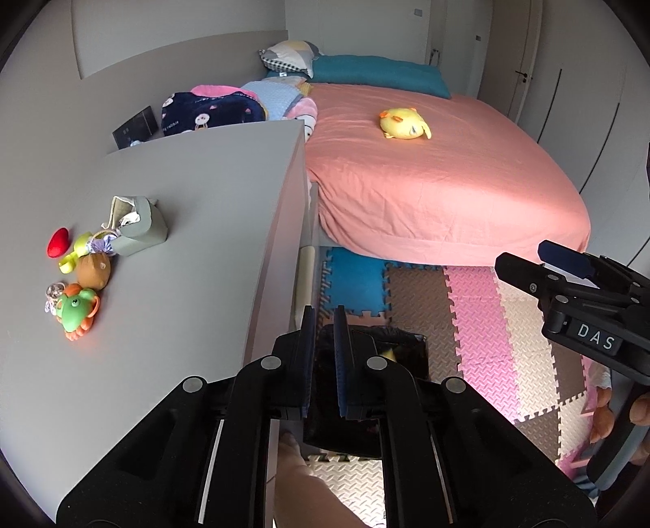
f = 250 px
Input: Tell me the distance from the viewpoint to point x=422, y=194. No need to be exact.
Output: Roughly 794mm from the viewpoint.
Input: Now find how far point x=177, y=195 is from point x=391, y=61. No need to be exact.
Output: They're about 2053mm apart.
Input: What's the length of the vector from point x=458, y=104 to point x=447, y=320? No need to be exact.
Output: Close to 1558mm.
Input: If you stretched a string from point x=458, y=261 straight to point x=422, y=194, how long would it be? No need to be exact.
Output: It's about 422mm.
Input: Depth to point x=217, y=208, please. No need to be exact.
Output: Around 234mm.
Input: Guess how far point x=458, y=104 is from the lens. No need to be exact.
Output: Point x=458, y=104 sits about 1408mm away.
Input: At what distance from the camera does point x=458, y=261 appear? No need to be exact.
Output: Somewhere near 1023mm.
